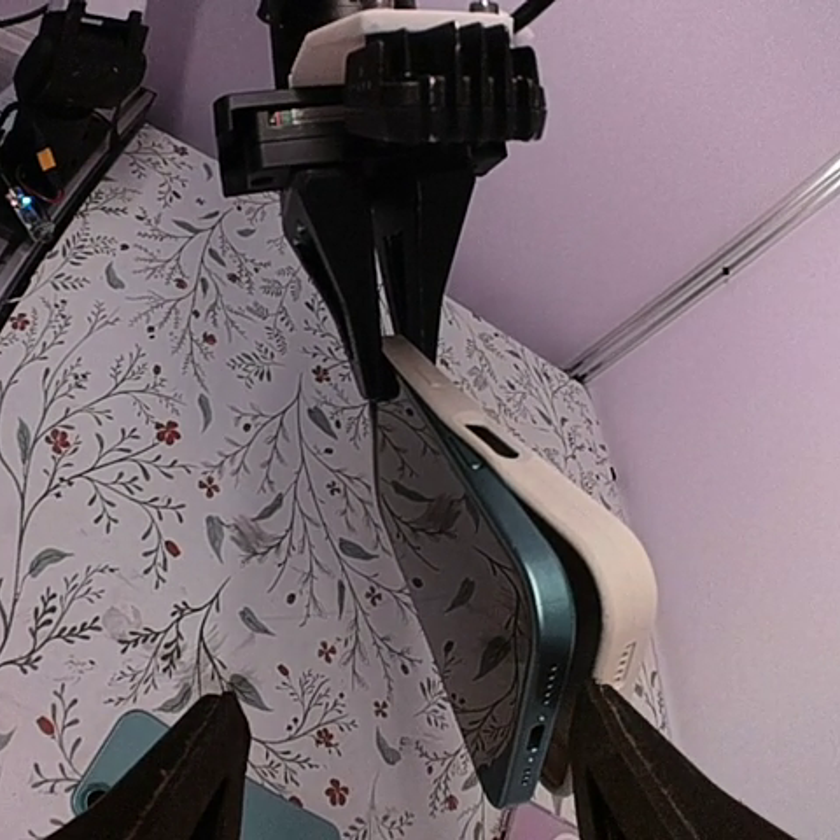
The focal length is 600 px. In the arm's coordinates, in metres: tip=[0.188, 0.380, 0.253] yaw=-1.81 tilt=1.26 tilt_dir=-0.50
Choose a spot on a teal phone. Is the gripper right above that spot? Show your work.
Teal phone: pixel (273, 818)
Going straight down, the gripper lands at: (103, 778)
Error right in the image ≈ 0.096 m
Error up in the image ≈ -0.006 m
Image right, in the arm's axes = (cos(yaw), sin(yaw)) = (cos(-1.81), sin(-1.81)) = (-0.237, -0.972)
Image up, in the arm's axes = (-sin(yaw), cos(yaw)) = (0.972, -0.237)
Move = error right * image right + error up * image up = 0.096 * (-0.237, -0.972) + (-0.006) * (0.972, -0.237) = (-0.029, -0.092) m
Goal = tip + move = (0.188, 0.380) + (-0.029, -0.092) = (0.159, 0.288) m
Length of the move = sqrt((-0.029)^2 + (-0.092)^2) = 0.096 m
Lined up (within 0.02 m)? 0.096 >= 0.02, so no
